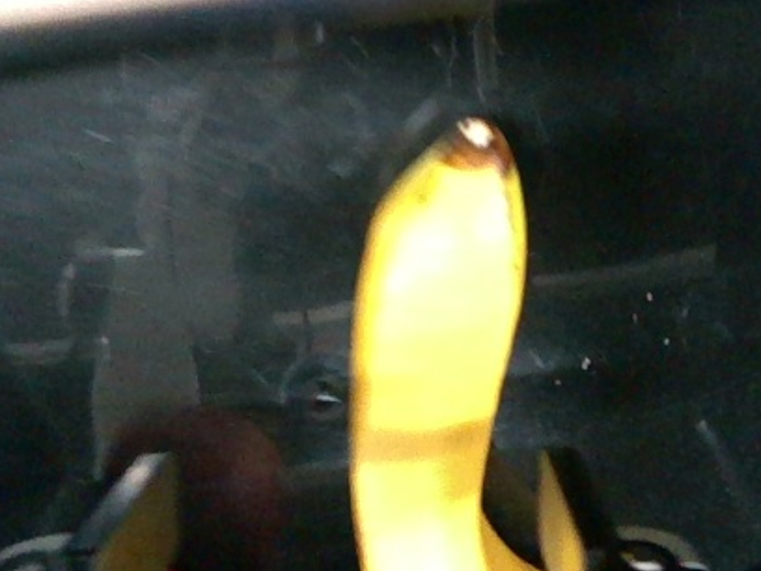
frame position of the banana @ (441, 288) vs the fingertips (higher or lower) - higher
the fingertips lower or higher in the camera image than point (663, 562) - higher
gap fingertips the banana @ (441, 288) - 1.9 in
